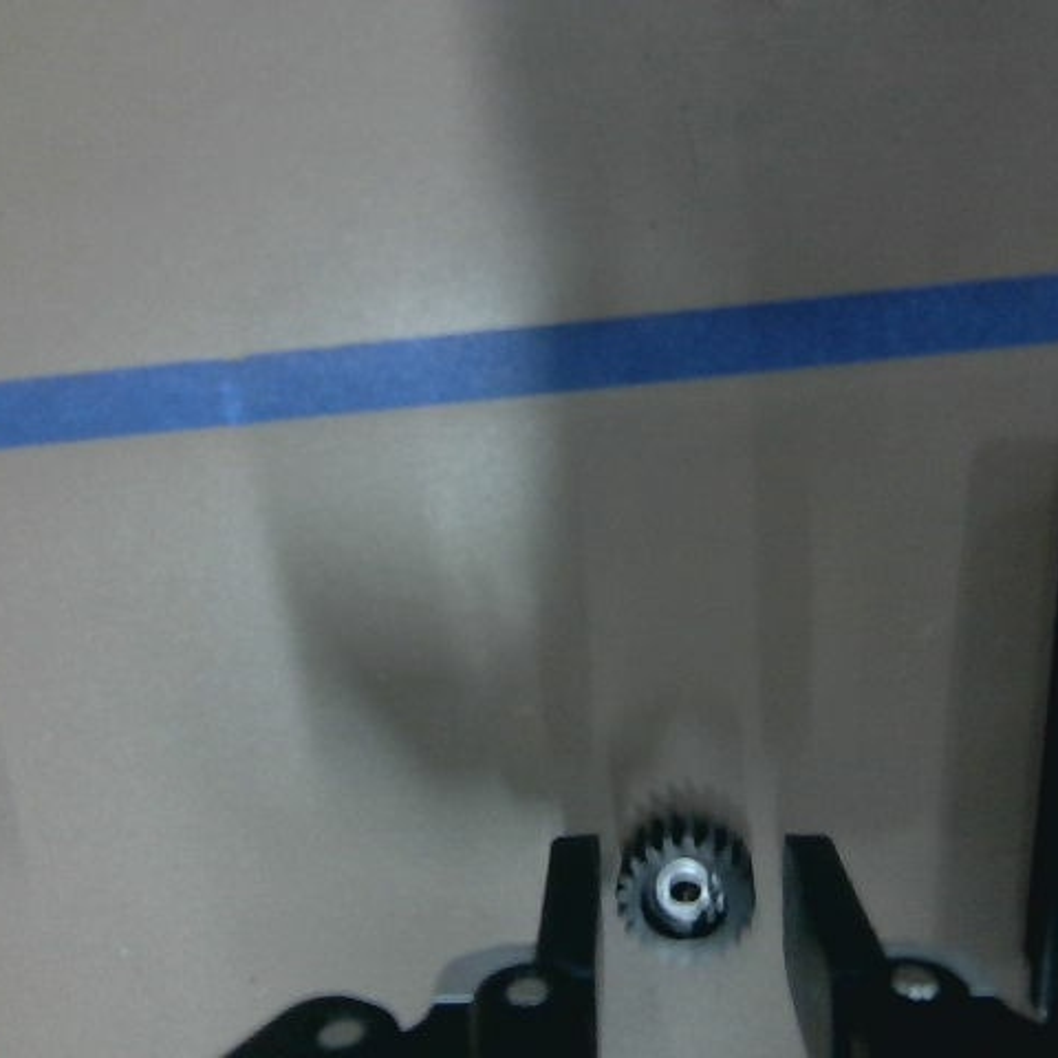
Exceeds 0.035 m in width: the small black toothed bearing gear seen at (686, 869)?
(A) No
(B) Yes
A

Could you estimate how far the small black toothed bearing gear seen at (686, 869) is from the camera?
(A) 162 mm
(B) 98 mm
A

